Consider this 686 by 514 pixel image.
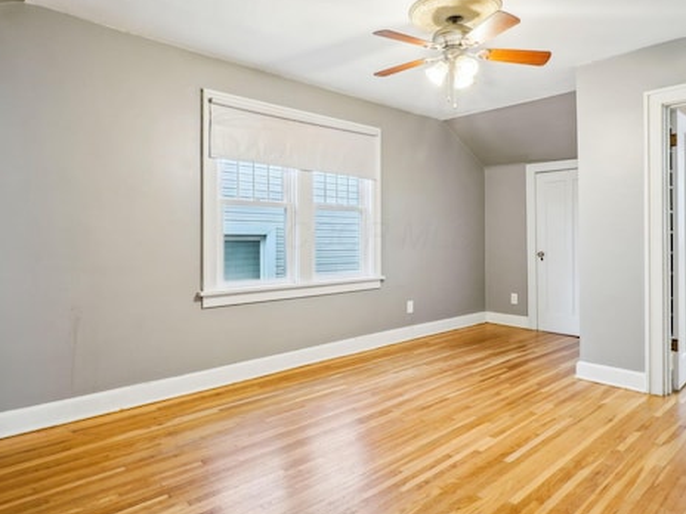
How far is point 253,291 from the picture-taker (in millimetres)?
3786

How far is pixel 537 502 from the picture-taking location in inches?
77.8

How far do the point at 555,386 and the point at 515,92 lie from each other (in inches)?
105

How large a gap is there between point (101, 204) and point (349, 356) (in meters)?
2.47

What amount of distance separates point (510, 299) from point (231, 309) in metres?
3.59

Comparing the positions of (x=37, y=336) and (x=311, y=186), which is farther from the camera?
(x=311, y=186)

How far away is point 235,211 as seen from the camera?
12.5 ft

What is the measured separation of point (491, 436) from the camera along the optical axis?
2.62 meters

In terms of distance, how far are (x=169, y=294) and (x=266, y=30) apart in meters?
1.95

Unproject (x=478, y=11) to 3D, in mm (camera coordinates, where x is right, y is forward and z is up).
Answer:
(764, 2447, 1388)

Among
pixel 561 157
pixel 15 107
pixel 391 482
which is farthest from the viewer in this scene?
pixel 561 157

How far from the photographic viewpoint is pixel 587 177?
3.44 meters

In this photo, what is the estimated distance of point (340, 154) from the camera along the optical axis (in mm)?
4337

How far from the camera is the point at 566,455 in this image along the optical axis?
7.77 feet

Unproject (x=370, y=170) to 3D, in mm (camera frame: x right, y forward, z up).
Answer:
(287, 4581, 883)

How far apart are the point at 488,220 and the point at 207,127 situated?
12.4 feet

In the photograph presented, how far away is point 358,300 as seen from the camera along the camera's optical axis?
4561 millimetres

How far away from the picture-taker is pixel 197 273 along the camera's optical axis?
11.5 ft

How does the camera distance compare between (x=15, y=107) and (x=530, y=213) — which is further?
(x=530, y=213)

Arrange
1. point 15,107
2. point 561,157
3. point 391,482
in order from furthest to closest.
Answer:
point 561,157 > point 15,107 > point 391,482

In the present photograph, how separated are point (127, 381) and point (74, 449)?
0.60 meters

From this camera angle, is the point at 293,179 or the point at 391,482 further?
the point at 293,179

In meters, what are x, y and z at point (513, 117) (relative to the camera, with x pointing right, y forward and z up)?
(1.84, 4.70, 1.51)
